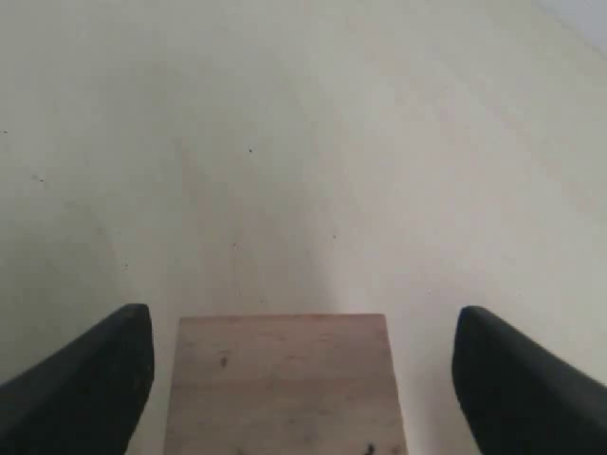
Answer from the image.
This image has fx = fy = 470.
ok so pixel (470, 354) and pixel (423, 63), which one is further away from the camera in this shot Pixel (423, 63).
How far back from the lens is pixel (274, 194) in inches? Approx. 9.3 inches.
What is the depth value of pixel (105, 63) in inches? Approx. 11.3 inches.
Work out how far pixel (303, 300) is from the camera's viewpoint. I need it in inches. Approx. 8.0 inches.
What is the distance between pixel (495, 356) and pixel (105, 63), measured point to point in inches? Approx. 10.8 inches.
